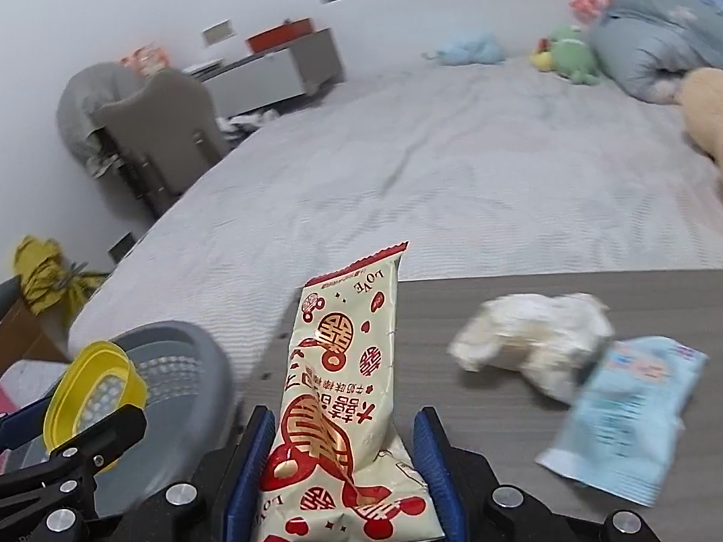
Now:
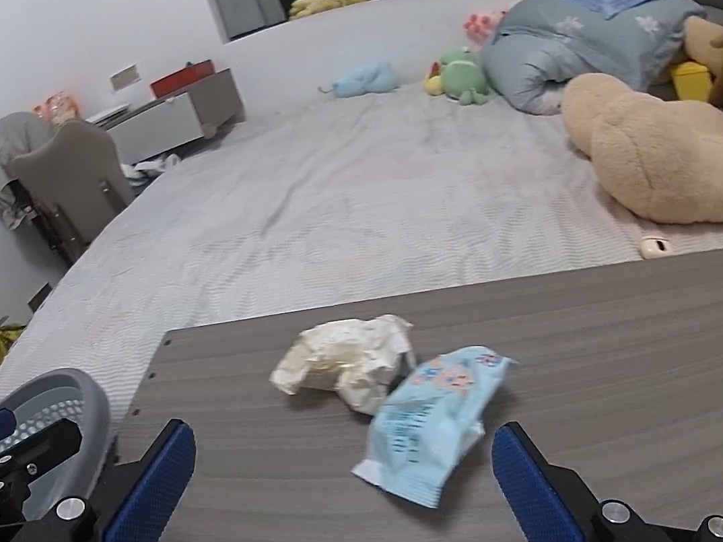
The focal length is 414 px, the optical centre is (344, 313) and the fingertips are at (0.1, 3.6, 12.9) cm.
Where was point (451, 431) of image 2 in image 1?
[663, 424]
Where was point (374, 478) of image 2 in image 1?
[565, 469]
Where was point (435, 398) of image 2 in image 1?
[641, 389]
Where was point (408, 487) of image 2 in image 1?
[614, 482]
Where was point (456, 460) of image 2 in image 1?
[669, 456]
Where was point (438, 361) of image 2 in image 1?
[625, 349]
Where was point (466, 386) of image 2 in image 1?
[662, 378]
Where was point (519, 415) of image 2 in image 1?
[696, 412]
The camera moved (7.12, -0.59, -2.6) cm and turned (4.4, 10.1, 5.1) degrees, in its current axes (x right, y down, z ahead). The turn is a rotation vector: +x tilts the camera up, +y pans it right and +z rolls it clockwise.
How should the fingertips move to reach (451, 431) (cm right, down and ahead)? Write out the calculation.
Match in image 1: (663, 424)
Lens distortion: too large to triangulate
Depth by eye: about 18.6 cm
Right of the camera: about 5.1 cm
Down from the camera: about 5.6 cm
From the fingertips = (right, down, depth) - fingertips = (5.1, 5.6, 18.6) - (0.1, 3.6, 12.9) = (5.0, 2.0, 5.7) cm
Between the fingers? no
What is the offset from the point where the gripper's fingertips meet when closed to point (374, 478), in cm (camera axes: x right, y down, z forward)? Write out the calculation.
Match in image 1: (565, 469)
Lens distortion: too large to triangulate
Depth by eye: about 21.7 cm
Right of the camera: about 1.7 cm
Down from the camera: about 9.2 cm
From the fingertips = (right, down, depth) - fingertips = (1.7, 9.2, 21.7) - (0.1, 3.6, 12.9) = (1.6, 5.6, 8.8) cm
Between the fingers? no
